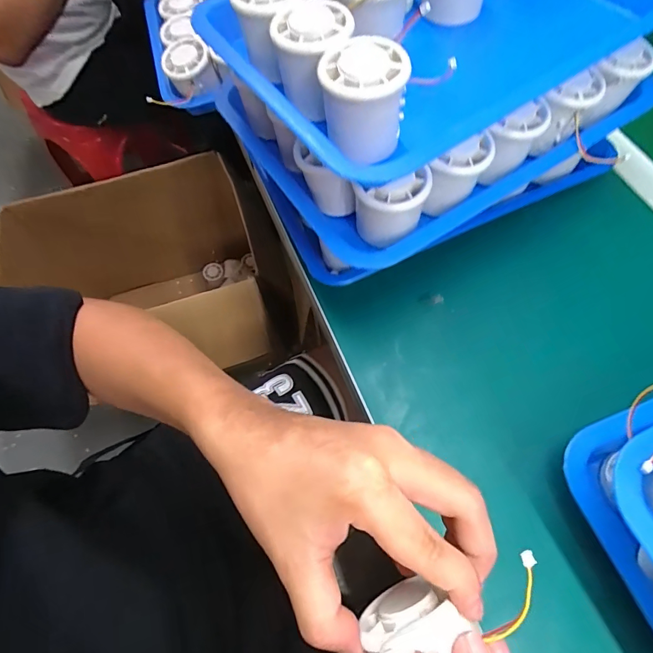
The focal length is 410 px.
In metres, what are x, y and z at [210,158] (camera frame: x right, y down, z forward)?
(-0.256, -0.369, 0.901)

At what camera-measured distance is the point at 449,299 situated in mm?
384

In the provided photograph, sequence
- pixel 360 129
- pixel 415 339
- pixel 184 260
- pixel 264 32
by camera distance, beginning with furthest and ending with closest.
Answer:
pixel 184 260
pixel 415 339
pixel 264 32
pixel 360 129

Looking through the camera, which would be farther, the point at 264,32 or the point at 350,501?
the point at 264,32

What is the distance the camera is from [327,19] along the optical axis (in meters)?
0.282

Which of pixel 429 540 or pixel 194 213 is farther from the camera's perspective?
pixel 194 213

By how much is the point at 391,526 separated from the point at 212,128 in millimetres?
1156

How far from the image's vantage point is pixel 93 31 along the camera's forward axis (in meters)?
0.837

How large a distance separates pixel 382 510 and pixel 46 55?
1.039 m

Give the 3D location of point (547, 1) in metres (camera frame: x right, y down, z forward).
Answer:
(0.196, -0.288, 0.362)

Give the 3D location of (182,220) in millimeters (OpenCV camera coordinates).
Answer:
(-385, -283, 1090)

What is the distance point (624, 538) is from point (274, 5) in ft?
1.479

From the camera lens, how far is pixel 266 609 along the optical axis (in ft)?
1.115

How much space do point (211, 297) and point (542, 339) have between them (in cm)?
59.6

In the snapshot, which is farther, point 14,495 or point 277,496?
point 14,495

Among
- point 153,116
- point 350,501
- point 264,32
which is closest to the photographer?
point 350,501

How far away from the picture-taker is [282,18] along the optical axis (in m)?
0.287

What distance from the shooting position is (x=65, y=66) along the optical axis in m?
0.805

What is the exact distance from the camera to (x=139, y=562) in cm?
32.4

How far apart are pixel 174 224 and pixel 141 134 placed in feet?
0.857

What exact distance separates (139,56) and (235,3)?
61.5 centimetres

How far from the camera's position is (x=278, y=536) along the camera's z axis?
0.619 ft

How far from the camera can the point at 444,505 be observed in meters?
0.186
